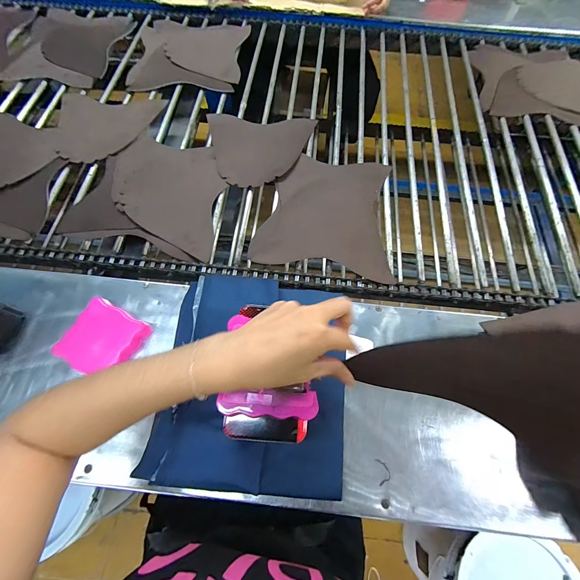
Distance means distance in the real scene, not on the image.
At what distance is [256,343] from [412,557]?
3.444ft

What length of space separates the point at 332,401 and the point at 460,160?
0.596 metres

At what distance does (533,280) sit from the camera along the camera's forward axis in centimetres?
54.6

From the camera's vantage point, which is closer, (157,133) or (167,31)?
(157,133)

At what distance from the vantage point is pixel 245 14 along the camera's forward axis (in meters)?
0.835

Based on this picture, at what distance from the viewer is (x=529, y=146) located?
672 mm

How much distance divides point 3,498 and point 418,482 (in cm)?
43.7

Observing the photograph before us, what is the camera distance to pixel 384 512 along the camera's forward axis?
0.378 meters

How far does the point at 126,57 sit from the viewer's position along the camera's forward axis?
745 mm

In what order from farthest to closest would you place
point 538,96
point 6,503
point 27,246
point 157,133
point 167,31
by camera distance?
point 167,31 → point 538,96 → point 157,133 → point 27,246 → point 6,503

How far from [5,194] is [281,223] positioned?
56.6cm

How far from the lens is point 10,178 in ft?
1.923

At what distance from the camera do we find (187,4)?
843 mm

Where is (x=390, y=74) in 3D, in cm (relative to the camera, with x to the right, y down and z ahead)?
(26.3, -56.4, 75.6)

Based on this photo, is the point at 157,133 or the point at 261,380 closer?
the point at 261,380

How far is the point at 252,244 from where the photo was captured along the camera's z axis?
1.795ft

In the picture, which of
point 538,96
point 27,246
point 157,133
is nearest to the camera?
point 27,246

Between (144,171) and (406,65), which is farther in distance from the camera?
(406,65)

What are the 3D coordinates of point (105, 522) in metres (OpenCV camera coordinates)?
(-0.587, 0.739, 0.916)

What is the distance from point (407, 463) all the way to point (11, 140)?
0.969 metres

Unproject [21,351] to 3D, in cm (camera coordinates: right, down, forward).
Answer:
(-42.0, 9.7, 45.2)

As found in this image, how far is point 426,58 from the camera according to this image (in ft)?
2.581

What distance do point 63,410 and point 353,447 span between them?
1.137 feet
